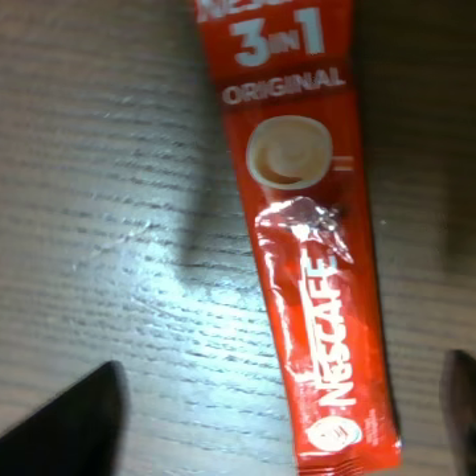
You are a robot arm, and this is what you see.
1. The red stick packet at pixel 277,40: how far in front of the fingers, along the direction the hand points?
2.4 centimeters
2. What planar move lines the claw up with the red stick packet at pixel 277,40, no forward motion?
0.0 centimeters right, 7.1 centimeters up
